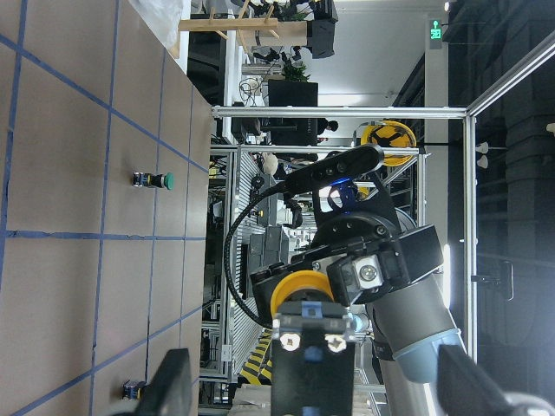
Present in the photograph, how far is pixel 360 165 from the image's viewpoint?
333mm

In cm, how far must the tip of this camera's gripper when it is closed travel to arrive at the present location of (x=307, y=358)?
7.0

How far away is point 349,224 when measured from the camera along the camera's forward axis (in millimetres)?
318

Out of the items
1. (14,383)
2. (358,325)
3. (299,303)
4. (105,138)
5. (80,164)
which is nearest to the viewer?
(299,303)

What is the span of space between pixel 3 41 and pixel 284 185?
1.340ft

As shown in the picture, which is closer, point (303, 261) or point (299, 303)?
point (299, 303)

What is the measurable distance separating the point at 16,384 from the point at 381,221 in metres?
0.532

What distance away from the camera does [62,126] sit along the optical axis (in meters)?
0.609

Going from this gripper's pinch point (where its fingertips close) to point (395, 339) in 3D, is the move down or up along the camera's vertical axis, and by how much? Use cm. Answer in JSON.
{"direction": "down", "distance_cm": 5.1}

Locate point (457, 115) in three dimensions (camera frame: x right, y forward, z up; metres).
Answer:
(0.644, 1.466, 0.336)

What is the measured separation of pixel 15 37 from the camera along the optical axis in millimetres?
507

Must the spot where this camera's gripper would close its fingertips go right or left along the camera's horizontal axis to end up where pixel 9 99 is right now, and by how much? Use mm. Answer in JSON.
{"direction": "left", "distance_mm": 353}

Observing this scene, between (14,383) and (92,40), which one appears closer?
(14,383)

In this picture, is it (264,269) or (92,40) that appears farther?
(92,40)

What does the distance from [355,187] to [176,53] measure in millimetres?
935

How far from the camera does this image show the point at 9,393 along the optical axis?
0.519 meters

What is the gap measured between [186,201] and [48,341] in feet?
2.118

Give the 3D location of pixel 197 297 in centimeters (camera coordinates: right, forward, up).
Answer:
(-28.5, 135.9, -30.6)

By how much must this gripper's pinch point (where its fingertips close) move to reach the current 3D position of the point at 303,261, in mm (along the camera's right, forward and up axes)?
(5, 134, 19)

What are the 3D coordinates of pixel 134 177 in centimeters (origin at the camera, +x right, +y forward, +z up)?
(-31.3, 85.7, 6.4)

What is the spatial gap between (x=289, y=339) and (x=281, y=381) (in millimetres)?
27

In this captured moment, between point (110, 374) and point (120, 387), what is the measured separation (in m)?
0.059

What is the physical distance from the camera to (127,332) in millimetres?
849

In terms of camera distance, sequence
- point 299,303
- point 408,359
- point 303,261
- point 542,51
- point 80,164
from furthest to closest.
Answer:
1. point 542,51
2. point 80,164
3. point 408,359
4. point 303,261
5. point 299,303

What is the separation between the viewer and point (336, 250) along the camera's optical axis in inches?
11.96

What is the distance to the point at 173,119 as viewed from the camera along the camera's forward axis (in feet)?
3.500

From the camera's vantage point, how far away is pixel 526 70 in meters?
1.072
